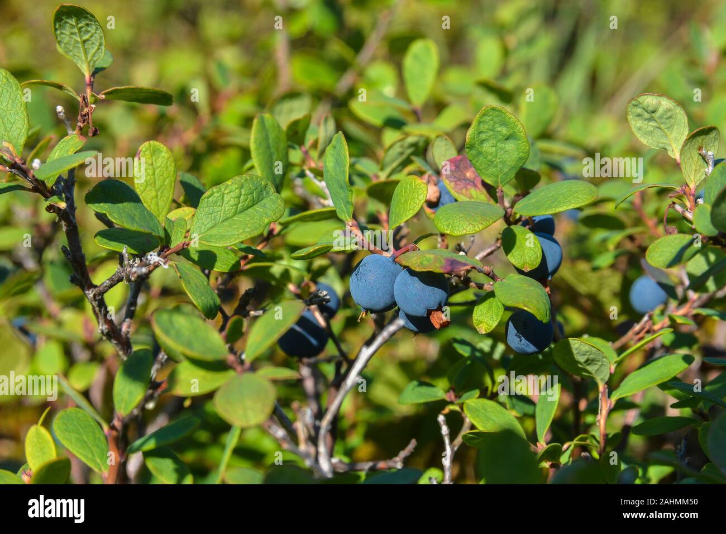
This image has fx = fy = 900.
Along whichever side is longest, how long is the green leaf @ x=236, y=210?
I make the green leaf @ x=236, y=210 about 16 mm.
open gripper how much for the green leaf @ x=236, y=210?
Somewhere near 10 mm.
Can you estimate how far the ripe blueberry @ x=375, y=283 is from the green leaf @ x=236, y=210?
Somewhere around 26 mm.
